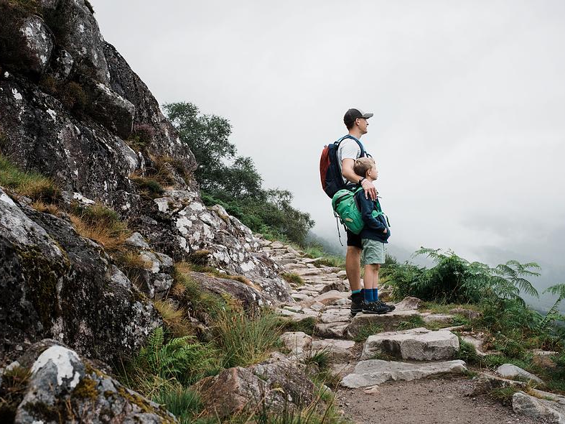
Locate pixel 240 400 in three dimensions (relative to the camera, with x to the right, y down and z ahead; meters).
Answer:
(-0.29, 1.32, 2.85)

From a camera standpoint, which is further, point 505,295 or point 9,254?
point 505,295

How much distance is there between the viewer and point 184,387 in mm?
3420

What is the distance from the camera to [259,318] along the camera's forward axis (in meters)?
4.86

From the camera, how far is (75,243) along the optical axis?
3838 mm

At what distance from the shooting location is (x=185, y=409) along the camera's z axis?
2.80 metres

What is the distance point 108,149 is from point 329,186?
5101 mm

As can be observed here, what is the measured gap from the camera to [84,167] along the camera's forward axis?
7.78 m

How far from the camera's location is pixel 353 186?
608 centimetres

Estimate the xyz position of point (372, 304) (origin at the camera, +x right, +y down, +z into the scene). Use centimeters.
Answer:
(135, 138, 610)

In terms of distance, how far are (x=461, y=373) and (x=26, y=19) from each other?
8936 mm

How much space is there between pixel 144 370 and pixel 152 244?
4.39 m

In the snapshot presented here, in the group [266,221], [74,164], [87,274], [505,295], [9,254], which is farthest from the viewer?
[266,221]

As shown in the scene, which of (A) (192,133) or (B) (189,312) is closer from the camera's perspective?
(B) (189,312)

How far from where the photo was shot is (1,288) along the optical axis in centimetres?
254

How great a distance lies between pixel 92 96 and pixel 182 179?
355 centimetres

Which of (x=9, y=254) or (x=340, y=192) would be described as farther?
(x=340, y=192)

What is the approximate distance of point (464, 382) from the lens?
4099mm

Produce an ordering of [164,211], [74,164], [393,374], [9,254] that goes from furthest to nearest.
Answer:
[164,211]
[74,164]
[393,374]
[9,254]

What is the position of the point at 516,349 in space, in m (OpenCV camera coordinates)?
(2.81, 1.65, 4.85)

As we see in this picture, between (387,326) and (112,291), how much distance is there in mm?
3966

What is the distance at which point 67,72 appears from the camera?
28.1ft

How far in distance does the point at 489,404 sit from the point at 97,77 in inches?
383
